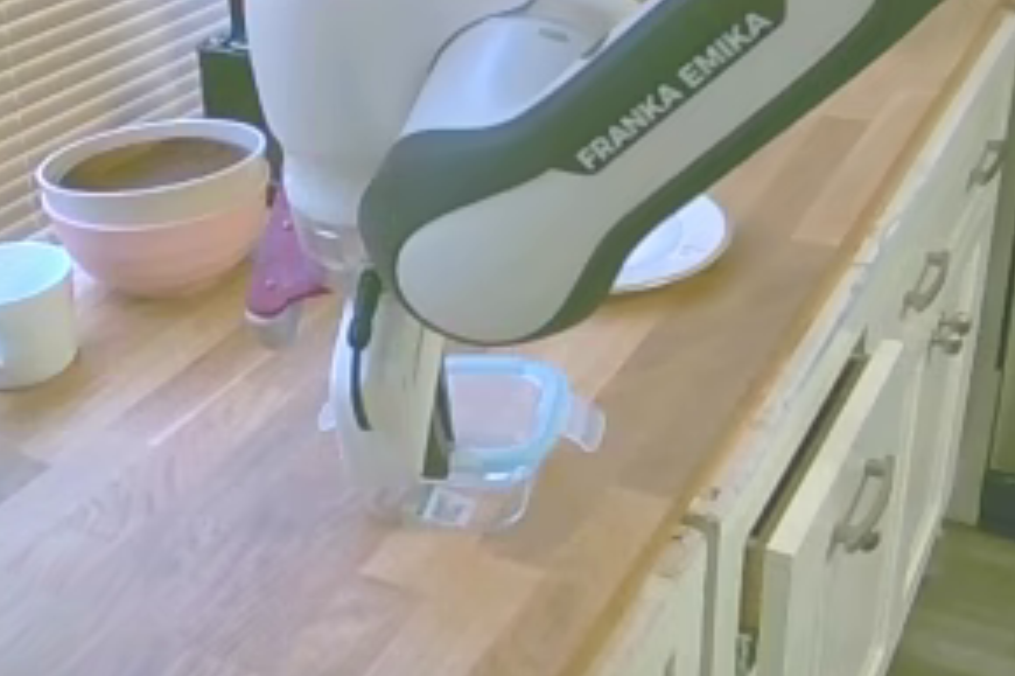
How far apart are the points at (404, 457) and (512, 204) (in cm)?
20.1
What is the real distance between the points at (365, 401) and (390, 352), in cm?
2.5
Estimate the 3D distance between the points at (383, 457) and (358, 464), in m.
0.014
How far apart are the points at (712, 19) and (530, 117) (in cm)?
7.5
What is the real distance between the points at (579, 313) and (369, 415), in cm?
15.0
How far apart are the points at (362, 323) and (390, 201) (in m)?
0.128
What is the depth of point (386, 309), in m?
0.657
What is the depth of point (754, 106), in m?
0.451
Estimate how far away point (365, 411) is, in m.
0.633
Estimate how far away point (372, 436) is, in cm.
64.4
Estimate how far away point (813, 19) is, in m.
0.429
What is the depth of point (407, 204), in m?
0.506
